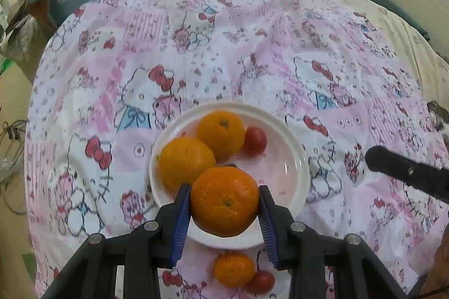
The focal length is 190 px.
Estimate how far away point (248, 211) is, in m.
0.098
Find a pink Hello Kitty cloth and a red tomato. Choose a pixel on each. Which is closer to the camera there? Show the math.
Pink Hello Kitty cloth: pixel (222, 49), depth ≈ 34.0 cm
Red tomato: pixel (255, 141), depth ≈ 25.3 cm
Compare the depths: 25.3 < 34.0
Closer: red tomato
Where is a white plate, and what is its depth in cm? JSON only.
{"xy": [295, 171], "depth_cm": 24.1}
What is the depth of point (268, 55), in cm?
36.5
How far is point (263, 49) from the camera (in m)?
0.361
